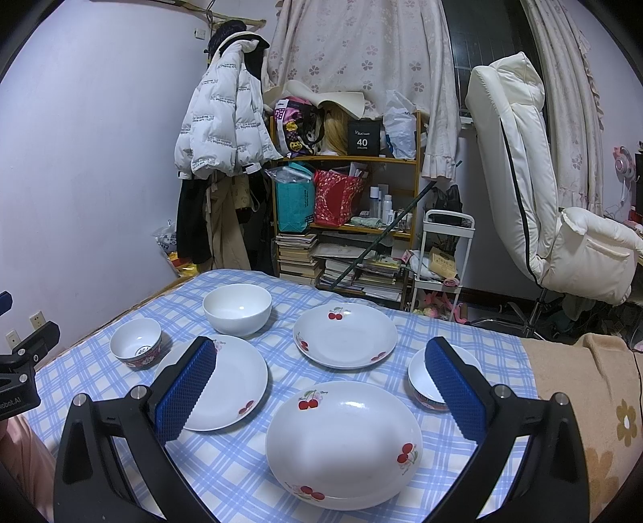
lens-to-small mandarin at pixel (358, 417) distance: not in frame
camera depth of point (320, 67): 105.8 cm
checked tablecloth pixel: (225, 463)
